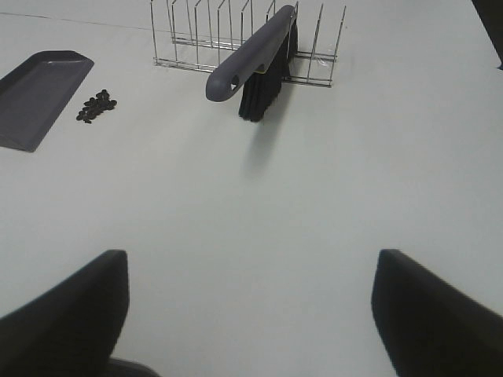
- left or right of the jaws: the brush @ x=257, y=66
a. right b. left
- a
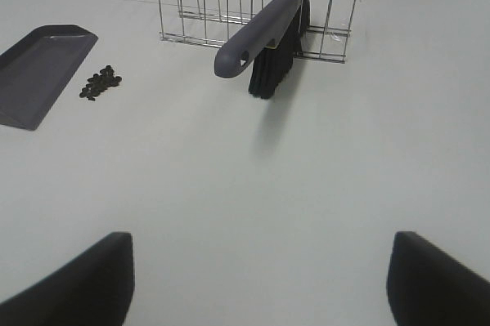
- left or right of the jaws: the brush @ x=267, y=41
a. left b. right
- b
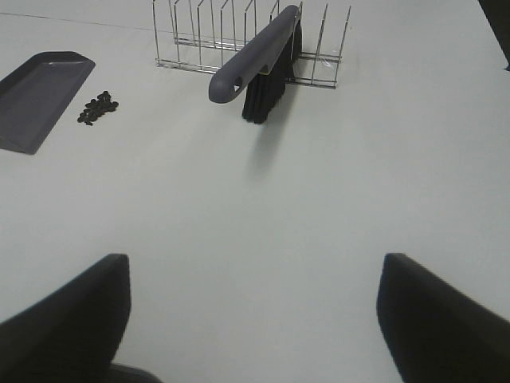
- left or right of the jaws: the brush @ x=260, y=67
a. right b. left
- a
